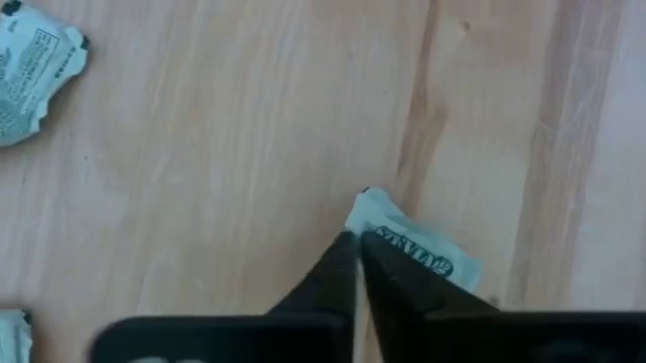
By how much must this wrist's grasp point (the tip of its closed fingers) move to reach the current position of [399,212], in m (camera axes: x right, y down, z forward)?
(0.015, -0.010, 0.004)

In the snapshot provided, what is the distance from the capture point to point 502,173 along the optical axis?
4.68 inches

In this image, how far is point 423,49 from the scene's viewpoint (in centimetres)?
12.1

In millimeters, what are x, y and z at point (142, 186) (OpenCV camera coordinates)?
(-65, 0, 116)

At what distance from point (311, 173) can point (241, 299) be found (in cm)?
5.1

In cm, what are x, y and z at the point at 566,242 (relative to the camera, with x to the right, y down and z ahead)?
(8.8, 2.1, 11.8)

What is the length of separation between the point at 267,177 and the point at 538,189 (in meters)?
0.099

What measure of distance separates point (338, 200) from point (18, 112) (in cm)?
11.5

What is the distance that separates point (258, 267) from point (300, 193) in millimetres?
30

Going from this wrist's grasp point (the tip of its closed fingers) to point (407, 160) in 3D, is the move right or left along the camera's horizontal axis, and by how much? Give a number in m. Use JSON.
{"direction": "right", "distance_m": 0.019}

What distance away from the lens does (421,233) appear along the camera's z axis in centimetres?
11.2

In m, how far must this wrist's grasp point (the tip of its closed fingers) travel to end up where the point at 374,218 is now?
0.010

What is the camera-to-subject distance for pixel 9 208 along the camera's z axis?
0.115 m

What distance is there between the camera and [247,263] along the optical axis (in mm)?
115

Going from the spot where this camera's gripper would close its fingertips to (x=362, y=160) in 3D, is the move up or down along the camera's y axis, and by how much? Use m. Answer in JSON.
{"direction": "up", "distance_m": 0.028}

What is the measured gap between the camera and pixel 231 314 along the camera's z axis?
0.114 meters

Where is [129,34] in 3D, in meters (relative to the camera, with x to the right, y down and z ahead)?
(-0.072, -0.055, 0.119)

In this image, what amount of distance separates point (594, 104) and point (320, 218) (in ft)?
0.363

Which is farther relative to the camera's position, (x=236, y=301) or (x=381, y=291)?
(x=236, y=301)

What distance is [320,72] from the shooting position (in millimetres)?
120

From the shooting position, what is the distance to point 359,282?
4.23 inches

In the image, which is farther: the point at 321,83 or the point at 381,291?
the point at 321,83

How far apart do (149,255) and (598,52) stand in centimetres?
18.1

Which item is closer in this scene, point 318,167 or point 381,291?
point 381,291

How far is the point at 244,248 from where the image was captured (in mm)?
115
